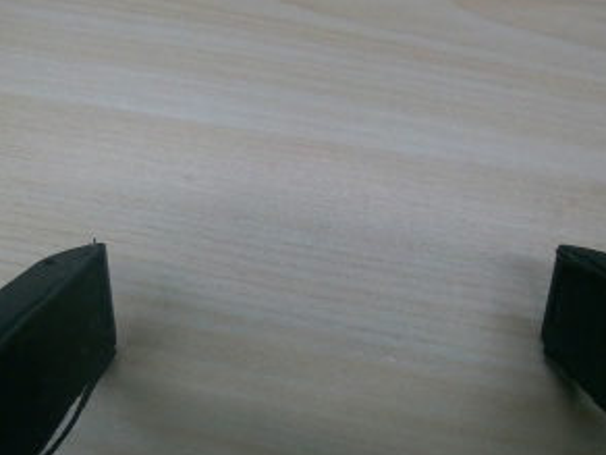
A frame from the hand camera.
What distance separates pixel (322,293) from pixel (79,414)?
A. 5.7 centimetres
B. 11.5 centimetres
A
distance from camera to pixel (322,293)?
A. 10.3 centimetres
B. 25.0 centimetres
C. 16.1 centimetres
A
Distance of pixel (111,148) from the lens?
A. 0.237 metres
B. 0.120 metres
B
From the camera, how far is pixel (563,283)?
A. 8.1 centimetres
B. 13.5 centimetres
A
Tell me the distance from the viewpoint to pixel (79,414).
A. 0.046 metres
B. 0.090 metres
B
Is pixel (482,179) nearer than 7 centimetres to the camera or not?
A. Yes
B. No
B
